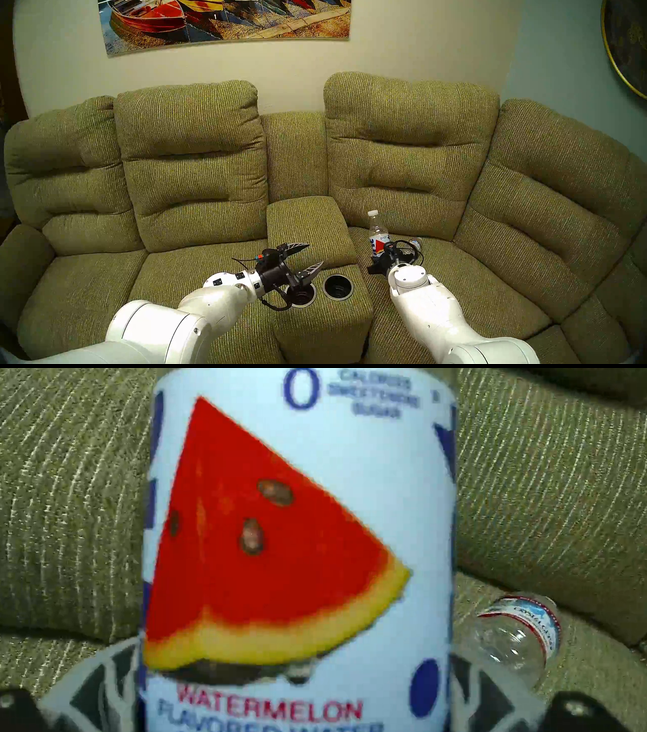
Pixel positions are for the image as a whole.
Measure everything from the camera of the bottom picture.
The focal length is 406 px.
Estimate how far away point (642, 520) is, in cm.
33.3
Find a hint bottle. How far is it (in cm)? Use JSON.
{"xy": [296, 579], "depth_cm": 6.2}
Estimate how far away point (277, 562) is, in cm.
6.2
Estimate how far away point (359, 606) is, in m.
0.063
